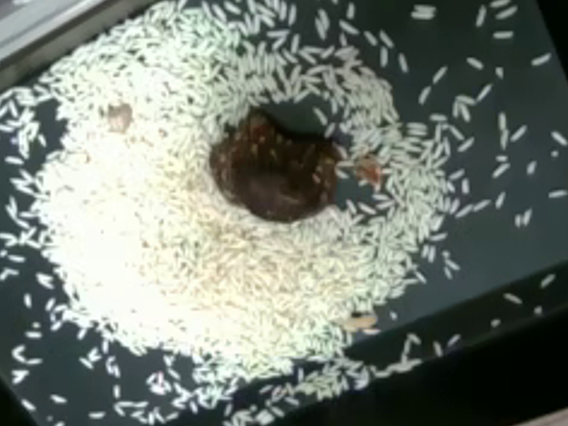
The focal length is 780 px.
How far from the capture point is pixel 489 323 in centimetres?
30.1

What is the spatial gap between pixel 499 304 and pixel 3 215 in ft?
0.625

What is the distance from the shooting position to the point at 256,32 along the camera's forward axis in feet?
0.853

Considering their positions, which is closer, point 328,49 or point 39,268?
point 328,49

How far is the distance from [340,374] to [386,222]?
6.9cm

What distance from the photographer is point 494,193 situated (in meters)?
0.279

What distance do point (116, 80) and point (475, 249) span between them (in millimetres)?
141

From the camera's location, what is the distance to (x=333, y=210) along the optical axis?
0.283 metres

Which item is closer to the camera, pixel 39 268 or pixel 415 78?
pixel 415 78

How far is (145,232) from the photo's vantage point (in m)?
0.289

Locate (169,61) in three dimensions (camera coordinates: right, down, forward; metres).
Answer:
(-0.039, -0.051, 0.264)

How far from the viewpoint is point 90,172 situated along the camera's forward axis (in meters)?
0.281

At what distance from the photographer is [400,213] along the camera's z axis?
0.929ft

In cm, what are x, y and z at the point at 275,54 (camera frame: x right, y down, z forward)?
(-0.3, -5.3, 26.2)

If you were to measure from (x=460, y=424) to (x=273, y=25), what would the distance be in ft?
0.514

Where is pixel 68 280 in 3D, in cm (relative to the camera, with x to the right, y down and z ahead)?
(-8.4, 2.6, 30.0)

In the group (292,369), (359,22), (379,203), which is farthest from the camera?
(292,369)

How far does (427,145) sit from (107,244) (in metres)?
0.122

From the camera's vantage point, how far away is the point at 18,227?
29.3 centimetres

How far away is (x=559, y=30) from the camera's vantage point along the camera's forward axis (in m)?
0.254

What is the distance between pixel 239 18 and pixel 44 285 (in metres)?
0.130

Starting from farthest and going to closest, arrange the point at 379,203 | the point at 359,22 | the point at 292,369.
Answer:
the point at 292,369, the point at 379,203, the point at 359,22
